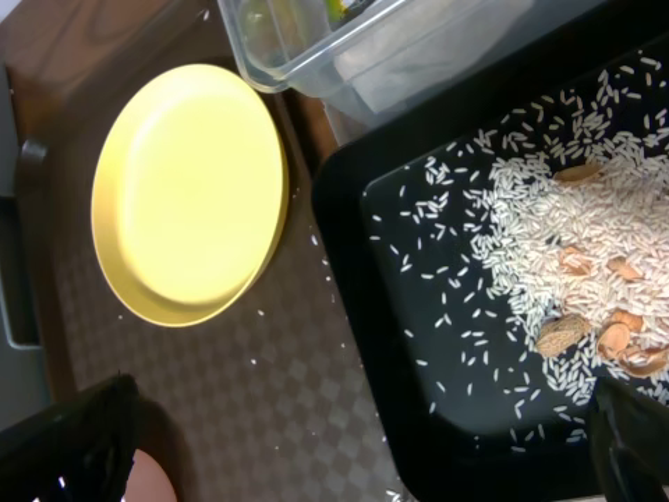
The black tray at (377, 347), left or right of the fingertips, and how much (m)? Tell me briefly.
Probably 0.009 metres right.
Could you estimate how far the black tray at (377, 347) is from the camera (m)? Answer in a sentence.
The depth is 0.247 metres.
